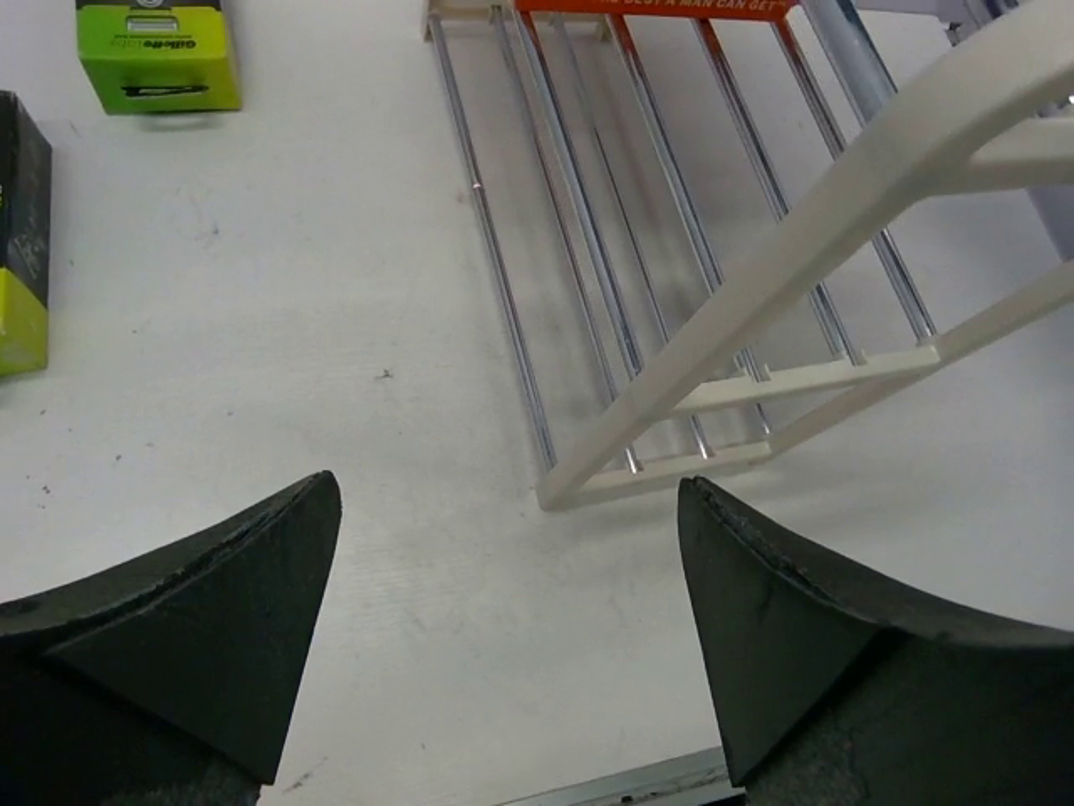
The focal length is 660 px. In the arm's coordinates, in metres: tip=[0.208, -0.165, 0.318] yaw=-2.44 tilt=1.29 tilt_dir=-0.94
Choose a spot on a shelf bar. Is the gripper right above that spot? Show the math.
Shelf bar: at (534, 403)
Spot straight below the gripper: (422, 615)
Error right in the image ≈ 0.070 m
Error up in the image ≈ 0.152 m
Image right, in the arm's axes = (cos(yaw), sin(yaw)) = (cos(-2.44), sin(-2.44)) = (-0.764, -0.645)
Image up, in the arm's axes = (-sin(yaw), cos(yaw)) = (0.645, -0.764)
Move = error right × image right + error up × image up = 0.070 × (-0.764, -0.645) + 0.152 × (0.645, -0.764) = (0.045, -0.161) m
Goal = tip + move = (0.208, -0.165) + (0.045, -0.161) = (0.253, -0.326) m
Length of the move = √(0.045² + (-0.161)²) = 0.167 m
Lined up (within 0.02 m)? 0.167 ≥ 0.02, so no
